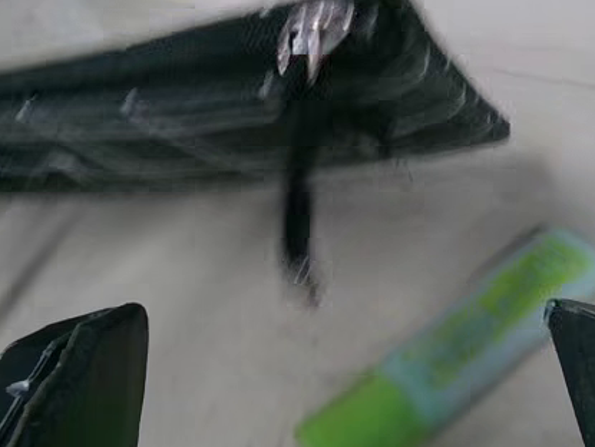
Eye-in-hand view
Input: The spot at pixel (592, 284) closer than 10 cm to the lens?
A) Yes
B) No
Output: B) No
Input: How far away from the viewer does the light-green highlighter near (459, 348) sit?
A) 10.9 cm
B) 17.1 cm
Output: B) 17.1 cm
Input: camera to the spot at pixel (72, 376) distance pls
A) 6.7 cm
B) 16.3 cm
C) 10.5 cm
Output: A) 6.7 cm
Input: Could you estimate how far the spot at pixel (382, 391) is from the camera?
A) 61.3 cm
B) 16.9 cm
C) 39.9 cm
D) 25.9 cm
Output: B) 16.9 cm
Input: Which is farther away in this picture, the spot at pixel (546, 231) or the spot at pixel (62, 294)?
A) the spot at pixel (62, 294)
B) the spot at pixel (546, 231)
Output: A) the spot at pixel (62, 294)
